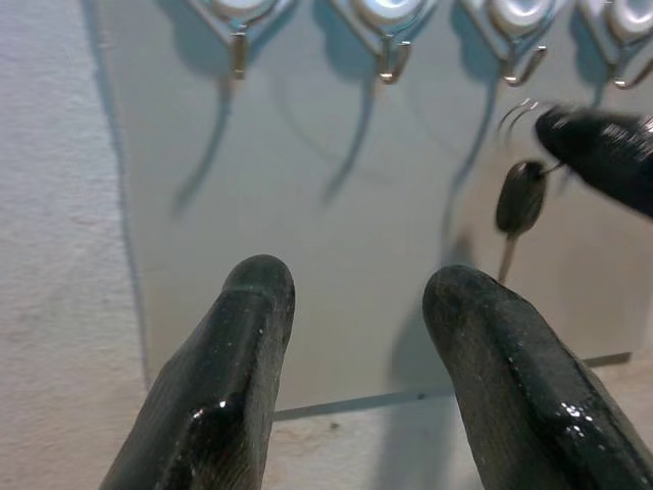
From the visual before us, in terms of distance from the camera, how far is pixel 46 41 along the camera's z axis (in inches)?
6.17

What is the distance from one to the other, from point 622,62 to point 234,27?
0.194 meters

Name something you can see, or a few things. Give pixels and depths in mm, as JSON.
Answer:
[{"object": "black-headed key", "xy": [520, 198], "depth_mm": 182}]

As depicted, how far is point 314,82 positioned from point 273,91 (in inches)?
0.73

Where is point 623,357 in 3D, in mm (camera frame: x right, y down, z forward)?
(196, 75, 275)

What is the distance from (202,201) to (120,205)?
3.4cm

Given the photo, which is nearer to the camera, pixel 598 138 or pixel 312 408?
pixel 598 138

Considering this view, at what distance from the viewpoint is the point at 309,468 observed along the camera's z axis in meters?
0.248

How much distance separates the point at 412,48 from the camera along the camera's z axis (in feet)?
0.615

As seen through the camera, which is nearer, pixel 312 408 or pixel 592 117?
pixel 592 117

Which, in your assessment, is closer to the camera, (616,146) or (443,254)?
(616,146)

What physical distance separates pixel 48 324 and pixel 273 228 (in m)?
0.111

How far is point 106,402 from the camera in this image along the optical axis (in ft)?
0.677

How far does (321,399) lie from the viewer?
0.775ft

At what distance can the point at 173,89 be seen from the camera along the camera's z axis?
0.169 meters

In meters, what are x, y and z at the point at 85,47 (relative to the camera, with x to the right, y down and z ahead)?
(-0.094, -0.076, 0.159)

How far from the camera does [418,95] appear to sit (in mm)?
197

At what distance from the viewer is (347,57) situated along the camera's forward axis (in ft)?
0.598
